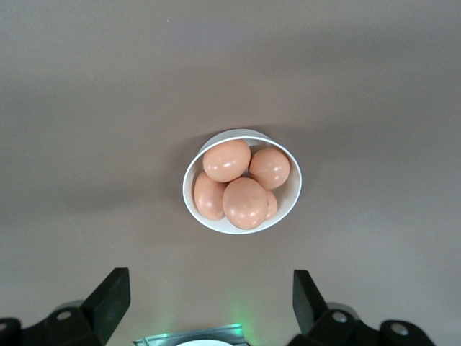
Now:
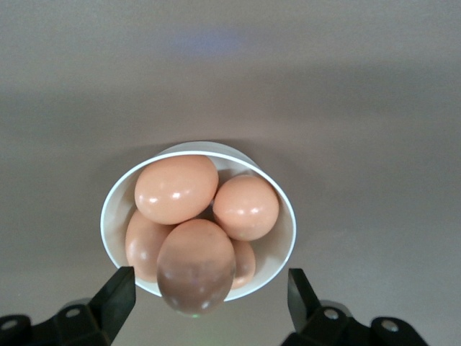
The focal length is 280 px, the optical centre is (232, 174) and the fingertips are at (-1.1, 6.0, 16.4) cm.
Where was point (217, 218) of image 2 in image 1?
[253, 175]
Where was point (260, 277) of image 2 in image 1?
[280, 213]
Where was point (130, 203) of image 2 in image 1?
[193, 173]
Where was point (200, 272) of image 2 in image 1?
[250, 206]
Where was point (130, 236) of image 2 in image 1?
[198, 192]
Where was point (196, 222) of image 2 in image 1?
[241, 179]
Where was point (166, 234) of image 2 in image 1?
[224, 188]
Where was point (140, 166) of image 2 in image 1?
[205, 150]
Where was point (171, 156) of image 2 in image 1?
[223, 141]
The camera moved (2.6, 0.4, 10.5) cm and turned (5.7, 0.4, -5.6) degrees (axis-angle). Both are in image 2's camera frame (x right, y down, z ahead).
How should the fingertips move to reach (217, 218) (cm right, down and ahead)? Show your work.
Match in image 1: (253, 175)
Lens distortion: small
Corrected for the turn = (253, 175) rotated by (-5.7, -0.4, 5.6) degrees = (250, 205)
Shift in x = 250 − 217 = 33 px
Pixels from centre = 250 − 232 = 18 px
Depth = (focal length × move right − pixels from centre × move ahead) ÷ shift = (280 × 2.6 − 18 × 10.5) ÷ 33 = (728 − 189) ÷ 33 = 539 ÷ 33 = 16.3 cm
Right of the camera = (x − centre x) × depth ÷ focal length = (217 − 232) × 16.3 ÷ 280 = -0.9 cm
Down from the camera = (y − centre y) × depth ÷ focal length = (218 − 174) × 16.3 ÷ 280 = 2.6 cm
Offset = (right, down, depth) − fingertips = (-0.9, 2.6, 16.3) − (-1.1, 6.0, 16.4) = (0.2, -3.4, -0.1) cm
Between the fingers? no
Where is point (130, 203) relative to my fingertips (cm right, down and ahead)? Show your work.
Match in image 1: (193, 173)
Lens distortion: small
Corrected for the turn = (193, 173) rotated by (-5.7, -0.4, 5.6) degrees = (190, 197)
Shift in x = 190 − 130 = 60 px
Pixels from centre = 190 − 232 = -42 px
Depth = (focal length × move right − pixels from centre × move ahead) ÷ shift = (280 × 2.6 − (-42) × 10.5) ÷ 60 = (728 − (-441)) ÷ 60 = 1169 ÷ 60 = 19.5 cm
Right of the camera = (x − centre x) × depth ÷ focal length = (130 − 232) × 19.5 ÷ 280 = -7.1 cm
Down from the camera = (y − centre y) × depth ÷ focal length = (203 − 174) × 19.5 ÷ 280 = 2.0 cm
Offset = (right, down, depth) − fingertips = (-7.1, 2.0, 19.5) − (-1.1, 6.0, 16.4) = (-6.0, -4.0, 3.1) cm
Between the fingers? no
